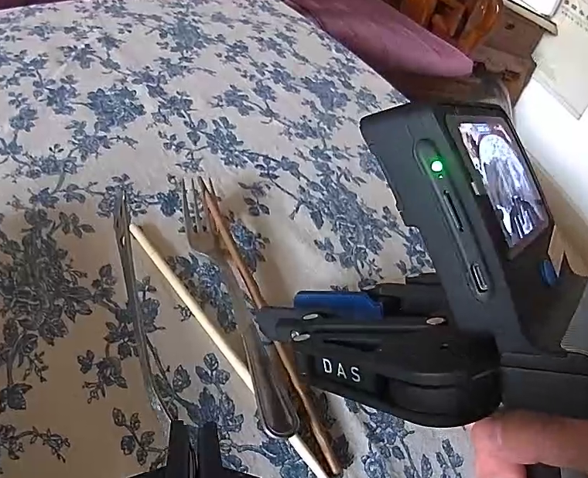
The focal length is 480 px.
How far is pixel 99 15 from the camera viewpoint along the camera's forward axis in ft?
1.665

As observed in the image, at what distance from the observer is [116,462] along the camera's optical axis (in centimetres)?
19.1

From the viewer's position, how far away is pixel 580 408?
0.121 metres

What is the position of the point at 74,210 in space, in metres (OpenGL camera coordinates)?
(-0.140, 0.022, -0.285)

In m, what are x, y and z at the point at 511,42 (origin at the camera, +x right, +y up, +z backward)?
(0.777, 0.695, -1.433)

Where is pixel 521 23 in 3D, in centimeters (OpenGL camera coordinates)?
(80.2, 75.0, -138.0)

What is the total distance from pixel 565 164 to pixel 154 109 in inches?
66.45

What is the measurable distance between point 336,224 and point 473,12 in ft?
3.861

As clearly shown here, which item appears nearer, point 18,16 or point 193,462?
point 193,462

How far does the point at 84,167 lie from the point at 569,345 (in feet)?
1.023

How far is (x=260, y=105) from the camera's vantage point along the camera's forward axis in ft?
1.450

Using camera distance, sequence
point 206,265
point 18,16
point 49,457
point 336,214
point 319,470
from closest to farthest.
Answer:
point 49,457 < point 319,470 < point 206,265 < point 336,214 < point 18,16

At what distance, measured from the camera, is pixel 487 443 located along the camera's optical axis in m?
0.163

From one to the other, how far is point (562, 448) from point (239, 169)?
0.291m

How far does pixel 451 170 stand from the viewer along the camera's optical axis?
14.0cm

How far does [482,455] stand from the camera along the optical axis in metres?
0.167

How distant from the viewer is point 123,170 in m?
0.325

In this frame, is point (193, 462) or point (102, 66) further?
point (102, 66)

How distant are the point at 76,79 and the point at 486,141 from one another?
0.372 m

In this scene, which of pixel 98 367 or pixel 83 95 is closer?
pixel 98 367

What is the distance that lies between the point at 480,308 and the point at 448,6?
137.2cm

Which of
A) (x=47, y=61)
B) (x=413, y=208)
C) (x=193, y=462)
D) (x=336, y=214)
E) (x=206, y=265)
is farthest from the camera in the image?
(x=47, y=61)

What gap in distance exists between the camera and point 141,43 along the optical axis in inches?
18.66
